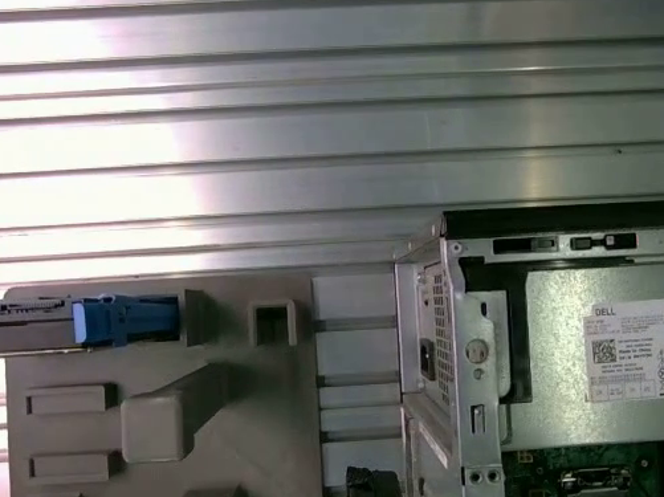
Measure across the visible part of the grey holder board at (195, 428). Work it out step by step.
True size ≈ 21.5 cm
Opposite edges: (9, 438), (318, 422)
Apparent size = √((318 - 9)² + (438 - 422)²) = 309 px
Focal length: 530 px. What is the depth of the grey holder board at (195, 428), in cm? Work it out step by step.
Distance = focal length × true size / apparent size = 530 × 21.5 / 309 = 36.9 cm
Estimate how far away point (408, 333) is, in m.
0.369
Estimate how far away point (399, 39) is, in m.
0.388
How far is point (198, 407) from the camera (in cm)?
27.6
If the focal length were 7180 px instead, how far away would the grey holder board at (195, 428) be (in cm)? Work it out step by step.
Distance = focal length × true size / apparent size = 7180 × 21.5 / 309 = 499.6 cm
